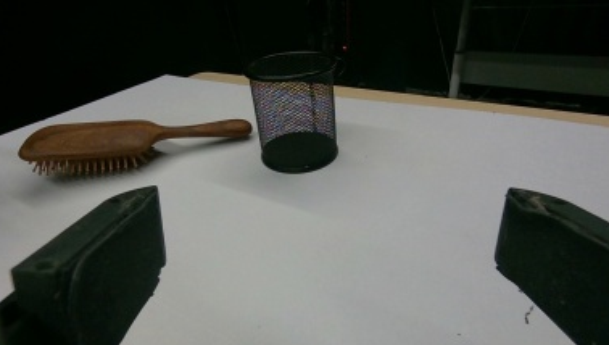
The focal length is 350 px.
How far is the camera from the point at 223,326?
8.25 inches

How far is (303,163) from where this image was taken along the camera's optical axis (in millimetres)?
345

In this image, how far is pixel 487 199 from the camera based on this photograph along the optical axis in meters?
0.289

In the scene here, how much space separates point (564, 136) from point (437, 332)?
0.937 feet

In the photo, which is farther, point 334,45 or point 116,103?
point 334,45

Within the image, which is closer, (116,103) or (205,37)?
(116,103)

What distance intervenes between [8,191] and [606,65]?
5.815ft

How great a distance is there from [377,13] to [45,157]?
189.6cm

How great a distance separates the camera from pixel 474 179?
1.029ft

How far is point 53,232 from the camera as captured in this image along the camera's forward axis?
11.80 inches

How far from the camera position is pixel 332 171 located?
1.133 ft

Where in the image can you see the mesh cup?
[294, 110]

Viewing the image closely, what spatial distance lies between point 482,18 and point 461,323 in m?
2.135

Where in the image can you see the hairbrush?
(110, 144)

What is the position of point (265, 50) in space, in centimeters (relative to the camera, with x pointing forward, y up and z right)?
(173.8, 60.3, -19.7)

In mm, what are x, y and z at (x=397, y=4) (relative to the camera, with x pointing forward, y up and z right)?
(1839, 878, 482)

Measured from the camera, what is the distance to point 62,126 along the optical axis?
368mm

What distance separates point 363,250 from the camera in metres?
0.253
